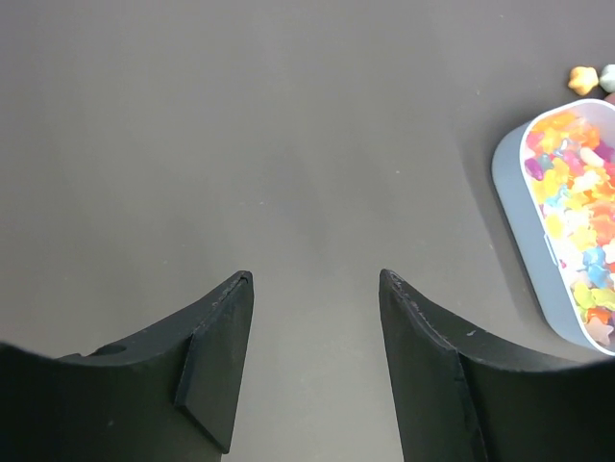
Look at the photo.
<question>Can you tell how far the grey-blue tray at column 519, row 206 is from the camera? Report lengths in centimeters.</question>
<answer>29.5 centimeters.</answer>
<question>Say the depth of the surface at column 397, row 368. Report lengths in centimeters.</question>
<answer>11.6 centimeters.</answer>
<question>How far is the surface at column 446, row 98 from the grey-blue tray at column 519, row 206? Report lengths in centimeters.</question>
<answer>10.7 centimeters.</answer>
